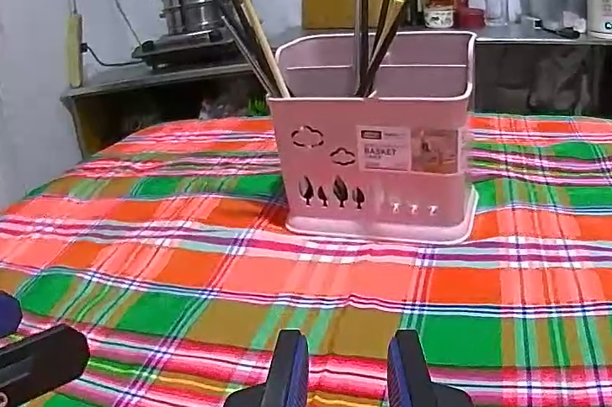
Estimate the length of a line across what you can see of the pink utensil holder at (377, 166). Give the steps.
Actual size ≈ 14.0 cm
Edge pixels: (276, 138), (468, 136)
Apparent size = √((468 - 276)² + (138 - 136)²) = 192 px
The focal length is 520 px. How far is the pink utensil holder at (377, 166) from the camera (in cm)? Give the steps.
Depth = focal length × actual size / apparent size = 520 × 14.0 / 192 = 37.9 cm
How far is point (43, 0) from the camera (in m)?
1.27
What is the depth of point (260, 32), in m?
0.36
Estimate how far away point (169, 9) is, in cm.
146.3
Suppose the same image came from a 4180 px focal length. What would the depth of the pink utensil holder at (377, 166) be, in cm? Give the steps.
Depth = focal length × actual size / apparent size = 4180 × 14.0 / 192 = 304.8 cm
